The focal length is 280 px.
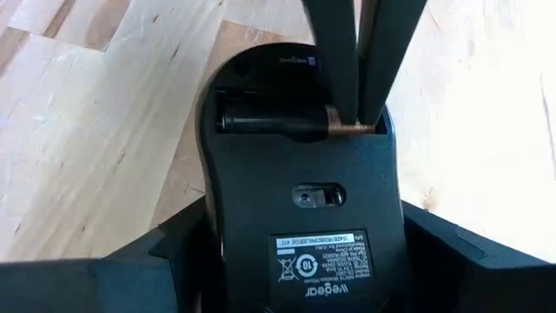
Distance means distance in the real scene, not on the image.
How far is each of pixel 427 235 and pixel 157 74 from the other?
10.8 centimetres

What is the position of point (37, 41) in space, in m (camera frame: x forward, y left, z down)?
(0.108, 0.093, -0.045)

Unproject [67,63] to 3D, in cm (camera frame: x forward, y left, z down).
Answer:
(10.7, 8.1, -3.6)

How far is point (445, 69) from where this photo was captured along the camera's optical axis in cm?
13.3

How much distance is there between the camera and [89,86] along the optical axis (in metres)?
0.106

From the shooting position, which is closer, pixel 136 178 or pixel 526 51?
pixel 136 178

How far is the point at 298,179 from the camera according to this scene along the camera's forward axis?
7.4 cm

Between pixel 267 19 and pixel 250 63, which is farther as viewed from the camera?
pixel 267 19

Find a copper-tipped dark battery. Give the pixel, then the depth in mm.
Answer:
(287,119), 78 mm

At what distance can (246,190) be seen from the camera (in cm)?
7.2

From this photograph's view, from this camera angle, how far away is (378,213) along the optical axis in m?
0.074

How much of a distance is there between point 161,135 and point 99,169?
0.024m

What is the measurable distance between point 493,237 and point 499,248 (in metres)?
0.066

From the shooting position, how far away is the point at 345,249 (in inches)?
2.72

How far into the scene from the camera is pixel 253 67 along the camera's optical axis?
0.282 ft

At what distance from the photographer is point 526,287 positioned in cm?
4.7

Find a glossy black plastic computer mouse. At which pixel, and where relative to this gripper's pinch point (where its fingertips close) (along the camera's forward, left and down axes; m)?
(299,200), offset (-0.036, 0.005, -0.007)

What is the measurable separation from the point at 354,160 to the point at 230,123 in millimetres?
35

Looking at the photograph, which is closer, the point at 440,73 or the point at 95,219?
the point at 95,219
